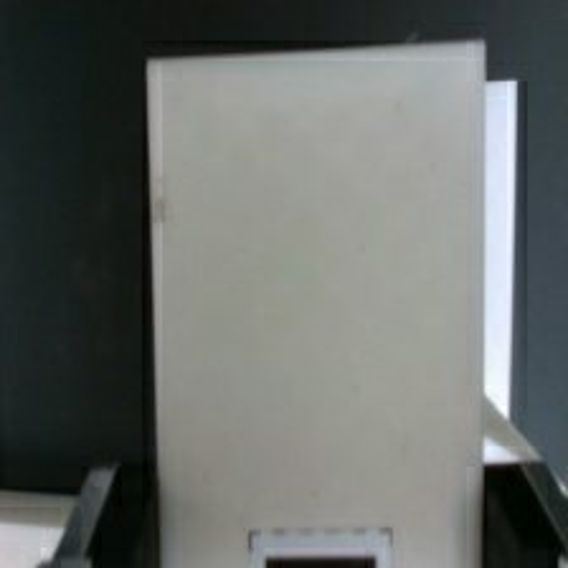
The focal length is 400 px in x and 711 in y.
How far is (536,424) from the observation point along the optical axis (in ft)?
0.839

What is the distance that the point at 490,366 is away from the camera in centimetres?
22.9

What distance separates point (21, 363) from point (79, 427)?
0.160 feet

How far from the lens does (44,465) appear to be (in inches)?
11.18

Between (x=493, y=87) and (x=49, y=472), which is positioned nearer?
(x=493, y=87)

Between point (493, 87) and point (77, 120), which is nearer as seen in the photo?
point (493, 87)

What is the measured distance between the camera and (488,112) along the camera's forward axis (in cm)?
22.1

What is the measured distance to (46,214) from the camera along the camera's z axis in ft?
0.905

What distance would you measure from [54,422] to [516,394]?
31.0 cm

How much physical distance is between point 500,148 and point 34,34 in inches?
11.74

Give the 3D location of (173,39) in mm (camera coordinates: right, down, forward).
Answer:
(-75, -89, 264)

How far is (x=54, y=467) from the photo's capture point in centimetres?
28.3

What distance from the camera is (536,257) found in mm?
251

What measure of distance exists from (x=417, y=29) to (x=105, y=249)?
22.0 cm

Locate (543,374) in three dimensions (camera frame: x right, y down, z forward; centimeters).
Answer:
(16.2, 3.4, 25.4)

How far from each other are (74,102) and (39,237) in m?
0.058

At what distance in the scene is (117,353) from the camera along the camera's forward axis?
27.6 cm

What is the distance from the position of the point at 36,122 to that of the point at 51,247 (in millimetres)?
49

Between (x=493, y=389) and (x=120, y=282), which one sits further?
(x=120, y=282)

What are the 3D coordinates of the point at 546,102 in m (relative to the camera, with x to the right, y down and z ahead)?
(0.158, -0.061, 0.246)

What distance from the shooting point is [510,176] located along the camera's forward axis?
22.1cm
